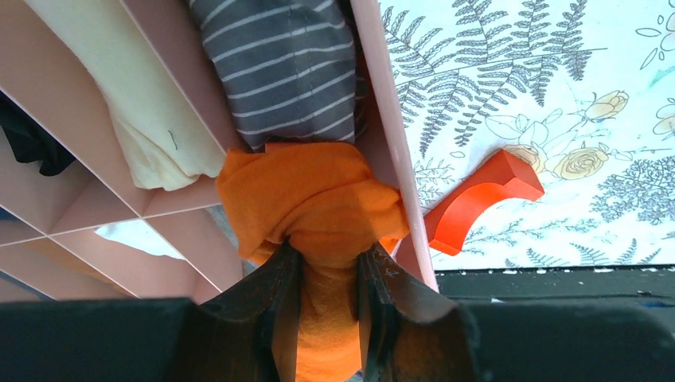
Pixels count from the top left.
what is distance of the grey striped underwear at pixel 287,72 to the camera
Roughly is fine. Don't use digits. ten centimetres
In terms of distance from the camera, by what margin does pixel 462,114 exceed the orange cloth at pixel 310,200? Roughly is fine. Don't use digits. seven centimetres
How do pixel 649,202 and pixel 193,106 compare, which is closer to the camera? pixel 193,106
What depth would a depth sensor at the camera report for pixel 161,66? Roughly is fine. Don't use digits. eleven centimetres
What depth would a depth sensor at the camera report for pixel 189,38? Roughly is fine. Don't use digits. eleven centimetres
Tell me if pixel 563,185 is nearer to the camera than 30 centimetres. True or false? true
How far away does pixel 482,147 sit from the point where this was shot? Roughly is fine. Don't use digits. twenty centimetres
